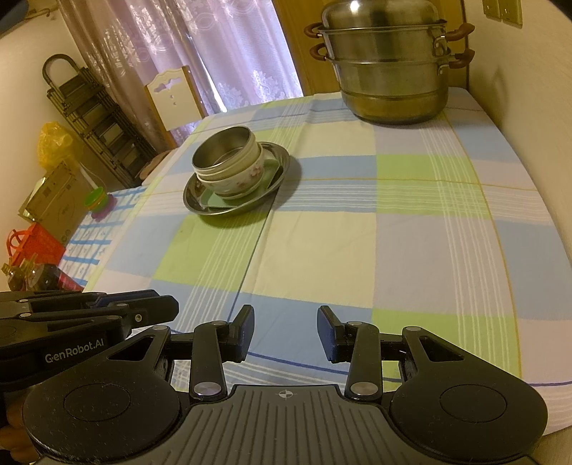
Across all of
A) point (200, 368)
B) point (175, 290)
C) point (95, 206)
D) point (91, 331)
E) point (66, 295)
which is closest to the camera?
point (200, 368)

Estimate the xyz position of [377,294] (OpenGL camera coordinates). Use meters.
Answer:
(0.107, -0.055, -0.291)

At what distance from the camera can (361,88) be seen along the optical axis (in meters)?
0.455

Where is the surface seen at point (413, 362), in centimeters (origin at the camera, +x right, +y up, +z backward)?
(3.8, -3.4, -6.7)

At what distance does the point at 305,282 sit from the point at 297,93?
1620 mm

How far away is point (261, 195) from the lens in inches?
16.53

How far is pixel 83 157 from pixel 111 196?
2.560 ft

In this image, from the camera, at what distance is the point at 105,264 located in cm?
49.5

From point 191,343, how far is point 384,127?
564mm

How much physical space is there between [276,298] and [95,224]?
1461mm

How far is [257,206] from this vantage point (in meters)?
0.451

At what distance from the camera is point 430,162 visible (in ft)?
1.307

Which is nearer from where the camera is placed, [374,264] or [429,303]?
[429,303]

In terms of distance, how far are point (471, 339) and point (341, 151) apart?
40.1 cm

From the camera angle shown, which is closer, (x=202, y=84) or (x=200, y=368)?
(x=200, y=368)

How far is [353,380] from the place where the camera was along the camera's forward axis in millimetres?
61

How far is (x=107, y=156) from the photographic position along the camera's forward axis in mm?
1827

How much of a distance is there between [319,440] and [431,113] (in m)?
0.596

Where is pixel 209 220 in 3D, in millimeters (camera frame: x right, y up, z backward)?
(-136, 48, -469)

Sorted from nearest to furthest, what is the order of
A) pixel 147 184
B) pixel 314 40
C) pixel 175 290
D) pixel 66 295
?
pixel 66 295
pixel 175 290
pixel 314 40
pixel 147 184

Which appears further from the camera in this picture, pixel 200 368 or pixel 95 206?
pixel 95 206

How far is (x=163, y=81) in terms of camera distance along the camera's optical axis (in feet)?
4.312

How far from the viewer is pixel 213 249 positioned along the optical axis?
42.0 centimetres
